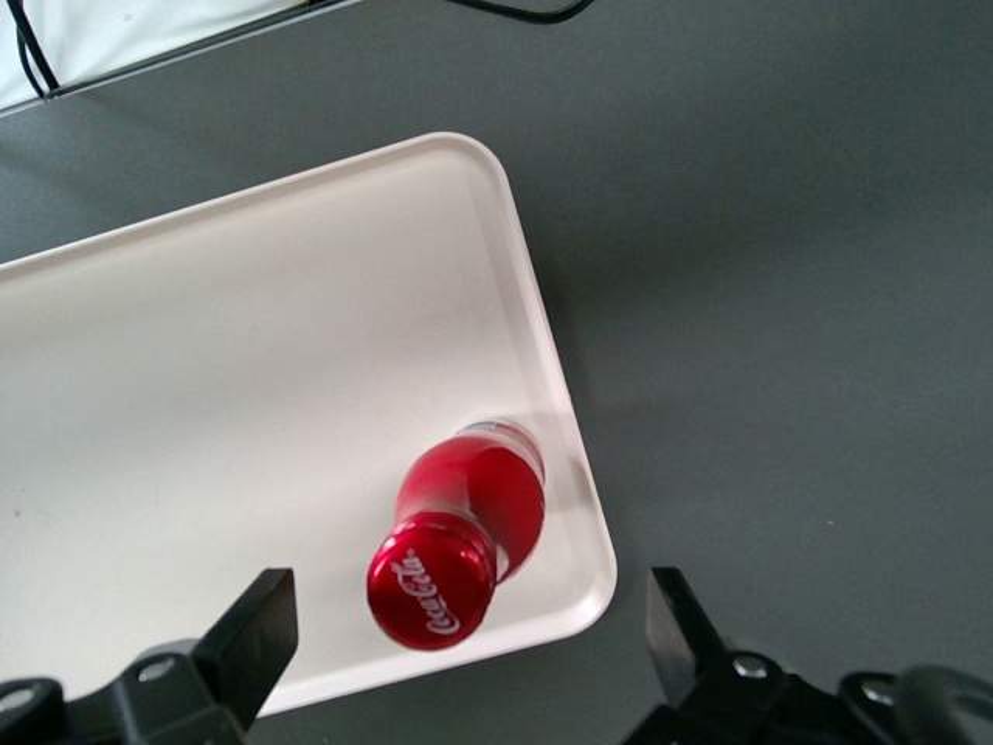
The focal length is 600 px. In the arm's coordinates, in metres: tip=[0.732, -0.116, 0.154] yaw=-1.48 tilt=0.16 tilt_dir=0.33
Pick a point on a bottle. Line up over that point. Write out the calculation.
Bottle: pixel (429, 598)
Where the gripper would land: (466, 578)
Error right in the picture ≈ -0.005 m
Error up in the picture ≈ 0.003 m
Picture right, in the arm's axes = (cos(yaw), sin(yaw)) = (cos(-1.48), sin(-1.48)) = (0.091, -0.996)
Picture up, in the arm's axes = (-sin(yaw), cos(yaw)) = (0.996, 0.091)
Move = error right × picture right + error up × picture up = -0.005 × (0.091, -0.996) + 0.003 × (0.996, 0.091) = (0.003, 0.005) m
Target = tip + move = (0.732, -0.116) + (0.003, 0.005) = (0.735, -0.111) m
Length of the move = √(0.003² + 0.005²) = 0.006 m
Already lined up (within 0.02 m)? 0.006 < 0.02, so yes
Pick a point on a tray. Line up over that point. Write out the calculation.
Tray: pixel (233, 368)
Where the gripper would land: (466, 578)
Error right in the picture ≈ -0.140 m
Error up in the picture ≈ 0.063 m
Picture right, in the arm's axes = (cos(yaw), sin(yaw)) = (cos(-1.48), sin(-1.48)) = (0.091, -0.996)
Picture up, in the arm's axes = (-sin(yaw), cos(yaw)) = (0.996, 0.091)
Move = error right × picture right + error up × picture up = -0.140 × (0.091, -0.996) + 0.063 × (0.996, 0.091) = (0.050, 0.145) m
Target = tip + move = (0.732, -0.116) + (0.050, 0.145) = (0.782, 0.029) m
Length of the move = √(0.050² + 0.145²) = 0.153 m
Already lined up (within 0.02 m)? 0.153 ≥ 0.02, so no
